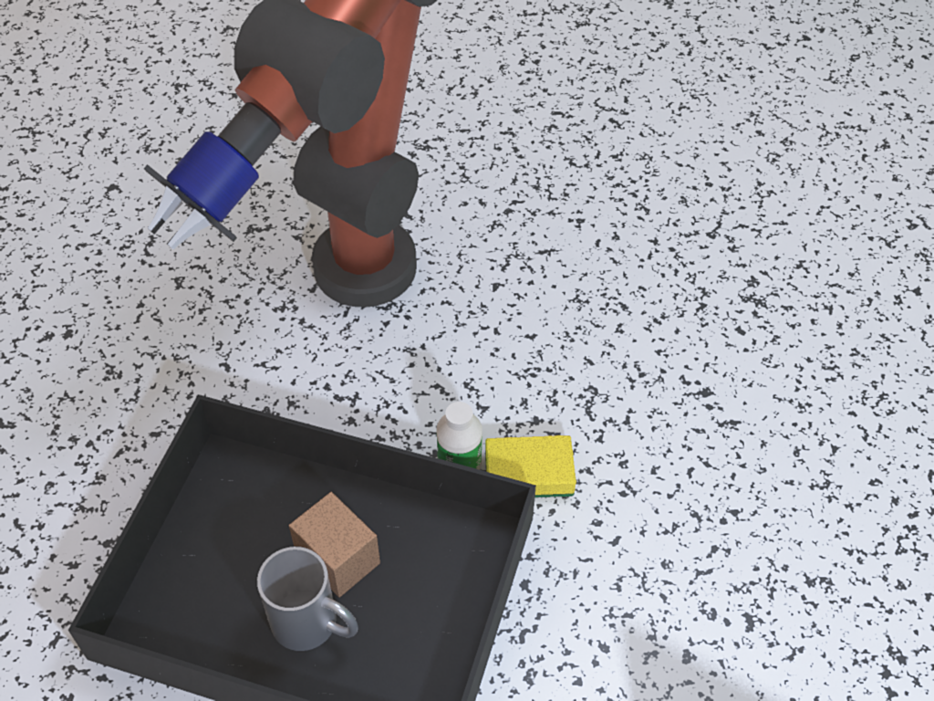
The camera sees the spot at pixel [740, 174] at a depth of 1.67 meters.
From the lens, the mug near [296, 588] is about 1.27 meters away.
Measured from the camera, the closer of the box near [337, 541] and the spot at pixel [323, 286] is the box near [337, 541].
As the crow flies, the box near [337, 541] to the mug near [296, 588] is 0.08 meters.
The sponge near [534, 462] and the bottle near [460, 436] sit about 0.10 meters from each other.
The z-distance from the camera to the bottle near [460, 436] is 1.30 meters.
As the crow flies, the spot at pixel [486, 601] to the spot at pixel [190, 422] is 0.39 meters.
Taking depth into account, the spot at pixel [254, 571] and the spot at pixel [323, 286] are 0.40 meters apart.
